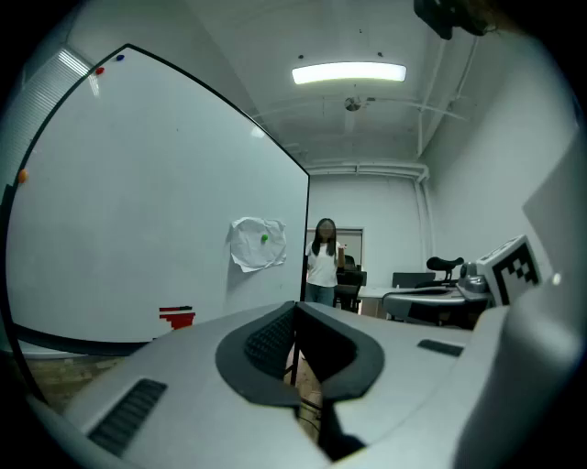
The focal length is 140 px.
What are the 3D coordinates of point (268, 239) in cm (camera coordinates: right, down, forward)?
(-11.1, 2.6, 60.7)

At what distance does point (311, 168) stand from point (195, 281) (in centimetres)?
272.2

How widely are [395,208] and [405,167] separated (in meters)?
0.824

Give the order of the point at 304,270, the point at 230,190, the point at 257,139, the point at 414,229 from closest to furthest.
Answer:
1. the point at 230,190
2. the point at 257,139
3. the point at 304,270
4. the point at 414,229

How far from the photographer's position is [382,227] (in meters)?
2.292

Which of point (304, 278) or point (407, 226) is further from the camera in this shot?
point (407, 226)

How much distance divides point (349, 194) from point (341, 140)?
1.166 metres

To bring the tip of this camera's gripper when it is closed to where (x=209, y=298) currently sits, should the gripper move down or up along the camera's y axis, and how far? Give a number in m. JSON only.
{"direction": "down", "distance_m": 0.154}

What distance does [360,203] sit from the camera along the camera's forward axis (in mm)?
2496

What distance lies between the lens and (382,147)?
2.369 meters

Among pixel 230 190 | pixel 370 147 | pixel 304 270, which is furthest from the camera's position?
pixel 370 147

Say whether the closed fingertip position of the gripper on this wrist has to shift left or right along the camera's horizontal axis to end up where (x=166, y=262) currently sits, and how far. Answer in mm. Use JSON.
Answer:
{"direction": "left", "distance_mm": 347}

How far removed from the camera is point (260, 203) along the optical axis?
1.897 ft

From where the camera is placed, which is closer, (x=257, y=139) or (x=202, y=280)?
(x=202, y=280)

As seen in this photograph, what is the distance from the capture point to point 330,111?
191.2 cm

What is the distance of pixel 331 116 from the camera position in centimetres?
201.5

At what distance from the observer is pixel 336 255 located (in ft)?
4.804

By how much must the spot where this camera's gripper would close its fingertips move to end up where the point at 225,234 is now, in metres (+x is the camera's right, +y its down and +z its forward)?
(-0.239, -0.053, 0.334)

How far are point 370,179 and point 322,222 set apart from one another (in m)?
1.833

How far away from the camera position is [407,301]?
12.2cm

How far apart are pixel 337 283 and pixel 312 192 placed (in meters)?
1.939

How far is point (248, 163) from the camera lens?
1.730 feet

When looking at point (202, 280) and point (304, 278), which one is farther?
point (304, 278)

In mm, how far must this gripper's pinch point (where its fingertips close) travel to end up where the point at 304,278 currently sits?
766

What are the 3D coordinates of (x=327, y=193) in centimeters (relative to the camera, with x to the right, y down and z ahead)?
(70.9, -82.1, 272.2)

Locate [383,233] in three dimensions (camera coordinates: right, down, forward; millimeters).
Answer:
(1657, -12, 2270)

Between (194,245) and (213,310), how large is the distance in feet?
0.739
